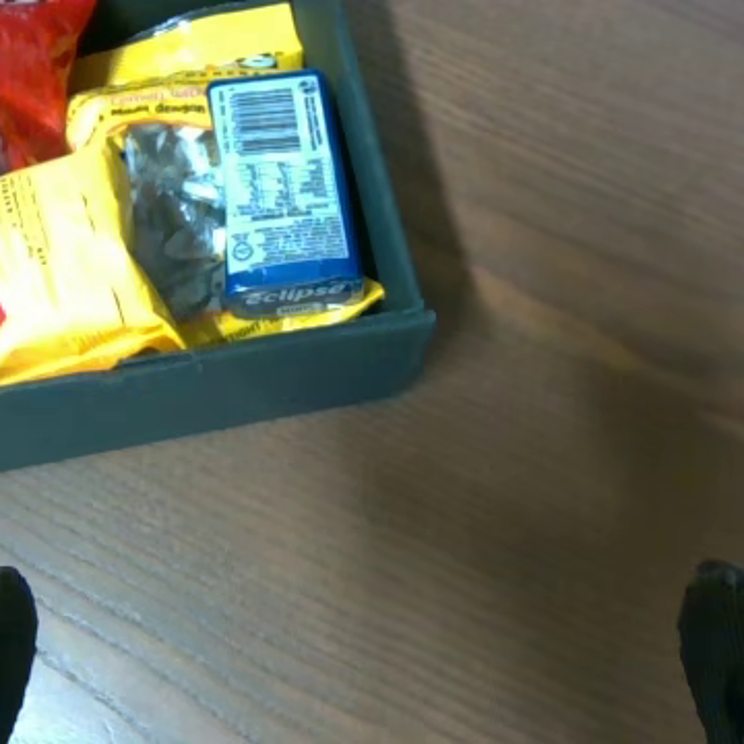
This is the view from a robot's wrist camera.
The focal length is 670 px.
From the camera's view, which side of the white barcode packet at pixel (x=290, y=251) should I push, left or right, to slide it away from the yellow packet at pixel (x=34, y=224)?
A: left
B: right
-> A
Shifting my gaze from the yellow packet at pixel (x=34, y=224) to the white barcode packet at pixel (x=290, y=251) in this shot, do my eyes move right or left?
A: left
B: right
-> B
